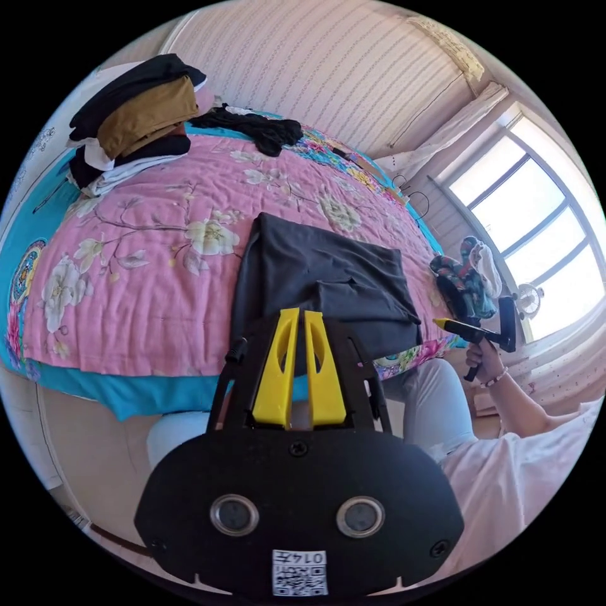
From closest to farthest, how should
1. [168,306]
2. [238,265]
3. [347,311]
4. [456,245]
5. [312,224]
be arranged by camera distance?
[168,306], [238,265], [347,311], [312,224], [456,245]

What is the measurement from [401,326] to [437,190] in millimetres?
2251

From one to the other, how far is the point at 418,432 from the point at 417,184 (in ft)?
8.630

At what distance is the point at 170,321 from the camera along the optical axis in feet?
0.708

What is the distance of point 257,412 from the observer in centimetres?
6.1

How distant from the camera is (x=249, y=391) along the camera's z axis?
0.067m

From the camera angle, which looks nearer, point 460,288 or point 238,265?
point 238,265

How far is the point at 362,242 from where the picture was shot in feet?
1.780

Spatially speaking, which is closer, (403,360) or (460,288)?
(403,360)

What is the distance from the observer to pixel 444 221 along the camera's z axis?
1506 millimetres

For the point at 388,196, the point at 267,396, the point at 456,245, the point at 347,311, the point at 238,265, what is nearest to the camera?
the point at 267,396

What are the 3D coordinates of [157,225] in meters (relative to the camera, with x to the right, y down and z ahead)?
(-0.286, -0.162, 0.247)

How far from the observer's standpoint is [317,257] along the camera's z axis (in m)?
0.391

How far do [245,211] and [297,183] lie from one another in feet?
0.977

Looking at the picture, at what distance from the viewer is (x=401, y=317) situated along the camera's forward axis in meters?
0.442

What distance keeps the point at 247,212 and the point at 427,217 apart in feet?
7.411

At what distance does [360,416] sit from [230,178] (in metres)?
0.578

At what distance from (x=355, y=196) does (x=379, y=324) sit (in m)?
0.632

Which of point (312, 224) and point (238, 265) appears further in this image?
point (312, 224)

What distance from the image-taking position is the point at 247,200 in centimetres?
39.1

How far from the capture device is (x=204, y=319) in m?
0.244

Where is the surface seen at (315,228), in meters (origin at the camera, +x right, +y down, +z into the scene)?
(0.024, -0.205, 0.427)

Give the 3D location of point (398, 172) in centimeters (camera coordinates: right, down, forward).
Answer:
(115.5, -171.4, 164.5)
